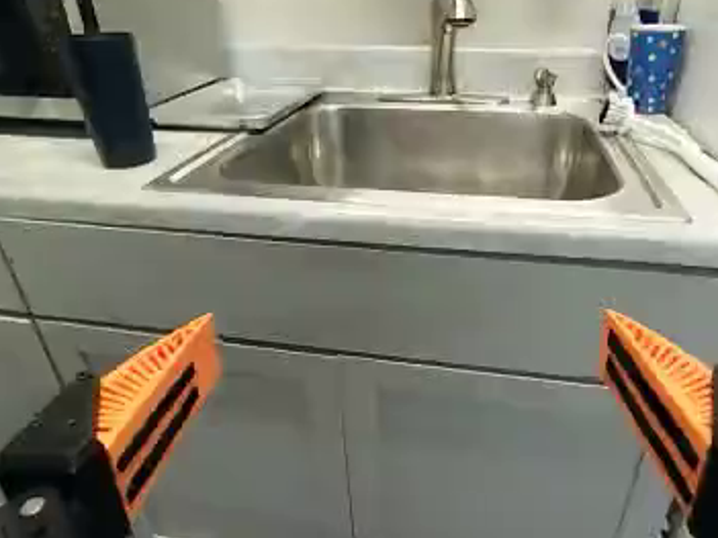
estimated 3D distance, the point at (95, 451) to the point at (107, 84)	62.2 cm
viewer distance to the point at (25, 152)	76.5 cm
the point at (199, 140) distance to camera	77.0 cm
